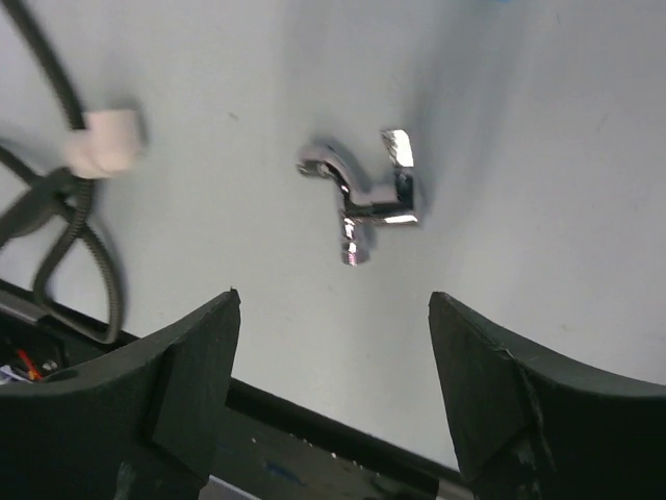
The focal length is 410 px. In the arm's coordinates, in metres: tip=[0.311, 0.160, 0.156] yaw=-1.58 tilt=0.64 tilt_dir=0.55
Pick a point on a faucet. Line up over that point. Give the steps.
Faucet: at (389, 203)
Spot straight below the gripper: (404, 220)
Error right in the image ≈ -0.009 m
Error up in the image ≈ 0.010 m
Image right, in the arm's axes = (cos(yaw), sin(yaw)) = (cos(-1.58), sin(-1.58)) = (-0.009, -1.000)
Image up, in the arm's axes = (-sin(yaw), cos(yaw)) = (1.000, -0.009)
Move = error right · image right + error up · image up = -0.009 · (-0.009, -1.000) + 0.010 · (1.000, -0.009) = (0.010, 0.009) m
Target = tip + move = (0.311, 0.160) + (0.010, 0.009) = (0.321, 0.169) m
Distance to move = √(0.010² + 0.009²) = 0.013 m
Lined up before moving (within 0.02 m)? 0.013 < 0.02, so yes
